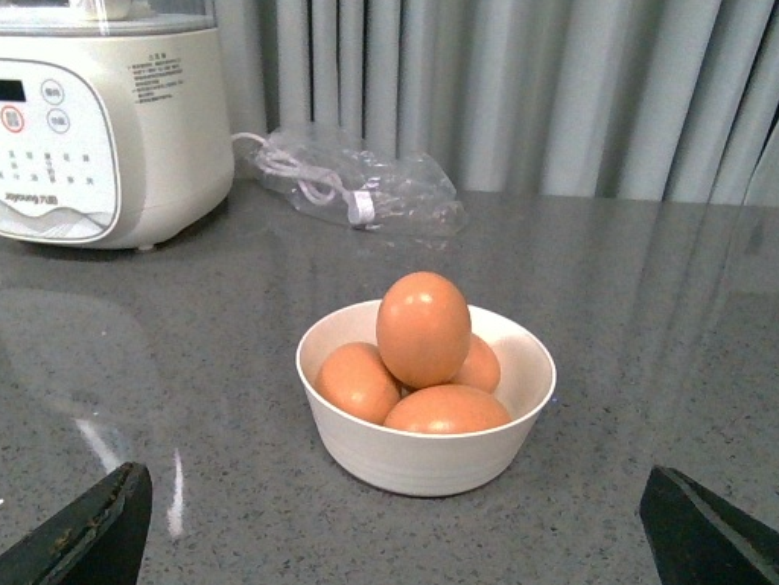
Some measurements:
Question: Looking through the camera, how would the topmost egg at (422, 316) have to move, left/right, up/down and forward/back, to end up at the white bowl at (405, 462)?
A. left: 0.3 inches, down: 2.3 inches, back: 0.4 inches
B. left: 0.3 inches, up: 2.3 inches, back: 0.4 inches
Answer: A. left: 0.3 inches, down: 2.3 inches, back: 0.4 inches

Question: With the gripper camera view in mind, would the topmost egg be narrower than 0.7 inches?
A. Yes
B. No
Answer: B. No

